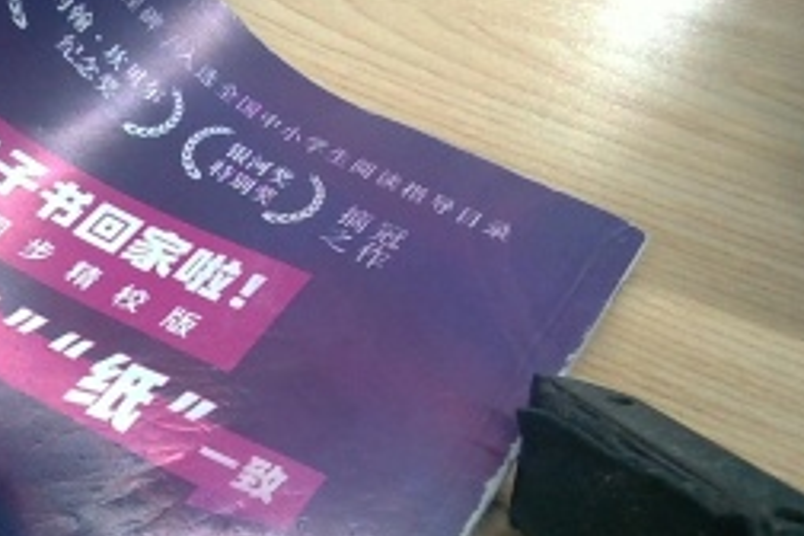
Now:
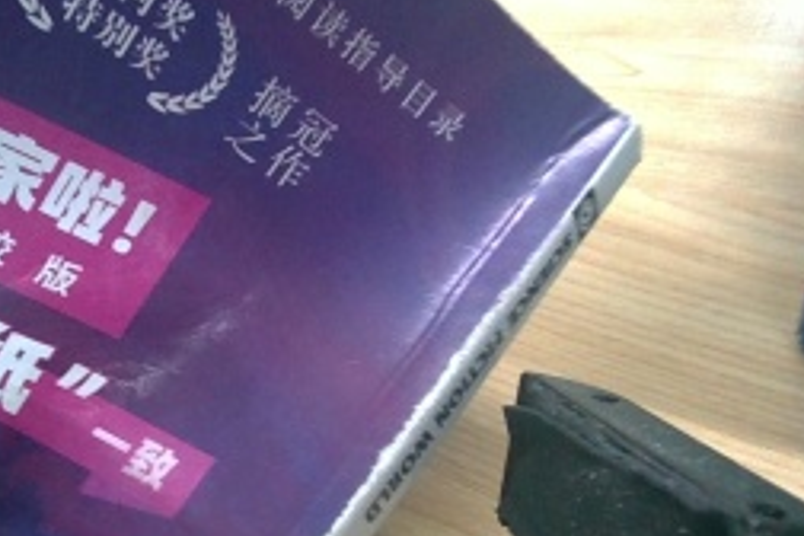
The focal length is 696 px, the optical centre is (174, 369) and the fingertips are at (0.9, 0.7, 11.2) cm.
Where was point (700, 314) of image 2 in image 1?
[718, 196]
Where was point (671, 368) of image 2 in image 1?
[696, 253]
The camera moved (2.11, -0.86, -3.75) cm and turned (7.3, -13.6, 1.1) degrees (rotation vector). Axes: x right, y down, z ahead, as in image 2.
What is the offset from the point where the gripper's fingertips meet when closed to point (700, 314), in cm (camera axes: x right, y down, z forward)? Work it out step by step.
In image 1: (718, 196)
Lens distortion: small
With the camera's turn undone = (718, 196) rotated by (-7.3, 13.6, -1.1) degrees = (1025, 241)
Disparity in x = 1025 - 700 = 325 px
Pixels from centre = 1025 - 174 = 851 px
Depth = (focal length × move right - pixels from centre × move ahead) / disparity = (696 × 2.11 - 851 × (-3.75)) / 325 = (1468.56 - (-3191.25)) / 325 = 4659.81 / 325 = 14.3 cm
Right of the camera = (x - centre x) × depth / focal length = (700 - 174) × 14.3 / 696 = 10.8 cm
Down from the camera = (y - centre y) × depth / focal length = (314 - 369) × 14.3 / 696 = -1.1 cm
From the fingertips = (right, down, depth) - fingertips = (10.8, -1.1, 14.3) - (0.9, 0.7, 11.2) = (9.9, -1.8, 3.1) cm
If I closed now, would that point be between the fingertips? no
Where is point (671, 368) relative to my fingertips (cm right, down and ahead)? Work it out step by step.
In image 1: (696, 253)
Lens distortion: small
With the camera's turn undone = (696, 253) rotated by (-7.3, 13.6, -1.1) degrees = (1002, 311)
Disparity in x = 1002 - 671 = 331 px
Pixels from centre = 1002 - 174 = 828 px
Depth = (focal length × move right - pixels from centre × move ahead) / disparity = (696 × 2.11 - 828 × (-3.75)) / 331 = (1468.56 - (-3105)) / 331 = 4573.56 / 331 = 13.8 cm
Right of the camera = (x - centre x) × depth / focal length = (671 - 174) × 13.8 / 696 = 9.9 cm
Down from the camera = (y - centre y) × depth / focal length = (368 - 369) × 13.8 / 696 = 0.0 cm
From the fingertips = (right, down, depth) - fingertips = (9.9, 0.0, 13.8) - (0.9, 0.7, 11.2) = (9.0, -0.7, 2.6) cm
If I closed now, would that point be between the fingertips? no
